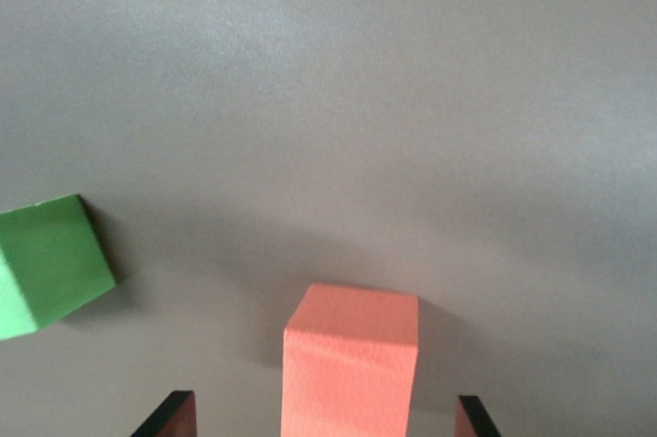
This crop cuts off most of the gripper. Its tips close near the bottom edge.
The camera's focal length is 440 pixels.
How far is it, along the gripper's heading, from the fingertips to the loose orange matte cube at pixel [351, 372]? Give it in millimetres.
31 millimetres
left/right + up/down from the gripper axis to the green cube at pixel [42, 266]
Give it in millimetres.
Left by 148 millimetres, up by 49 millimetres
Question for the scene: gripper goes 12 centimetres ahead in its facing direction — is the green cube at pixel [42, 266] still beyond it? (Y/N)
N
